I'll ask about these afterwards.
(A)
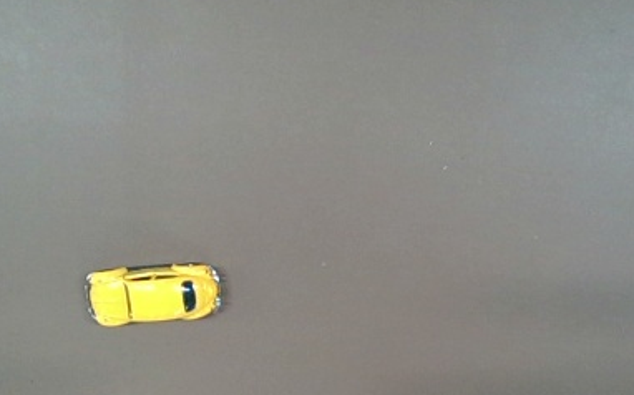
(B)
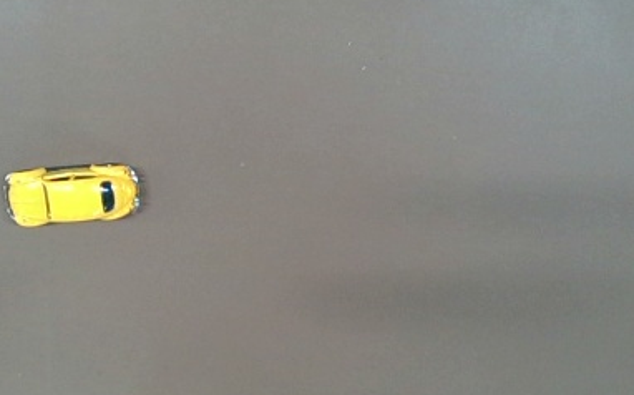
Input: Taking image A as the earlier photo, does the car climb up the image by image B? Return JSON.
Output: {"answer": "yes"}
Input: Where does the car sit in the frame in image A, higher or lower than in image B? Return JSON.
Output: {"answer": "lower"}
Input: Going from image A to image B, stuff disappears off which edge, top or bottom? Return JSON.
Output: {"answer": "top"}
